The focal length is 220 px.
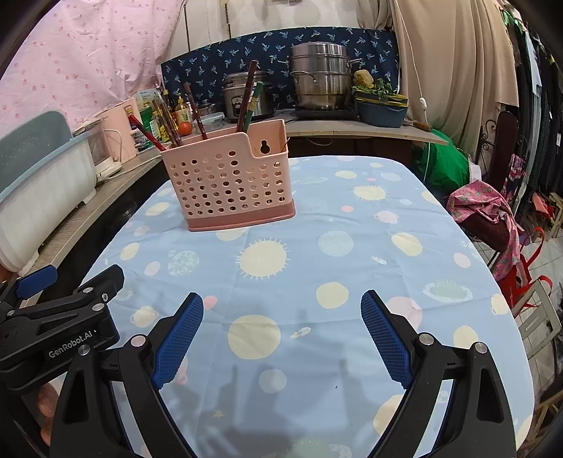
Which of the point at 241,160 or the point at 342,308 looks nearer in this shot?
the point at 342,308

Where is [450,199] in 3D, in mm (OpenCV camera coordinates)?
(745, -165, 751)

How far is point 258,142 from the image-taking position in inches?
12.55

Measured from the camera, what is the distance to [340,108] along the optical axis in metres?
0.817

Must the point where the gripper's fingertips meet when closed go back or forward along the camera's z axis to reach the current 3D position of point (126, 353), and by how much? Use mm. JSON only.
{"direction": "back", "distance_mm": 72}

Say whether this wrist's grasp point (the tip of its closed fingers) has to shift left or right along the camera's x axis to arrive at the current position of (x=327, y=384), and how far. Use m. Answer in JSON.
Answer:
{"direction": "right", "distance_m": 0.037}

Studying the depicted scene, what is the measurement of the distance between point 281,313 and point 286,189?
180mm

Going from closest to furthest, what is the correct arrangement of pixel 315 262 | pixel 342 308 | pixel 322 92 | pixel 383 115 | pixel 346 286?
pixel 342 308, pixel 346 286, pixel 315 262, pixel 383 115, pixel 322 92

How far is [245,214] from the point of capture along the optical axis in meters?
0.331

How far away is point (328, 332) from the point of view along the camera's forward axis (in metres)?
0.193

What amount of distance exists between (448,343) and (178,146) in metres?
0.440

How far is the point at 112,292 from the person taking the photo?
104 millimetres

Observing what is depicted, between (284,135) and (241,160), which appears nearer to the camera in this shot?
(241,160)

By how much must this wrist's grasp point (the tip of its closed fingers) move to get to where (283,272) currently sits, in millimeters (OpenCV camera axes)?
(-1, 6, 129)

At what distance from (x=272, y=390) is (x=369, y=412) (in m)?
0.086

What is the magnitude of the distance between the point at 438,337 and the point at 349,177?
0.355 metres

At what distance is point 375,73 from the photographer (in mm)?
862

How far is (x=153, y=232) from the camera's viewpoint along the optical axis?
36.2cm

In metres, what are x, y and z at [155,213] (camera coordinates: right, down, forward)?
(-0.279, -0.051, 0.419)

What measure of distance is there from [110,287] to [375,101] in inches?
35.30

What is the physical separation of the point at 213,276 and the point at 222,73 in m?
1.266

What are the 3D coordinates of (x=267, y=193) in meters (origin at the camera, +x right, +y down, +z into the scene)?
(-0.023, -0.065, 0.319)

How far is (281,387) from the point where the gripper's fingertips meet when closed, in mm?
96

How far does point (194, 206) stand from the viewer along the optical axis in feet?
1.054

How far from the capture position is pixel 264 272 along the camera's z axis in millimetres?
262

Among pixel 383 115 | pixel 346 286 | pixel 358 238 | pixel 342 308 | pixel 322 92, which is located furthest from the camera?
pixel 322 92
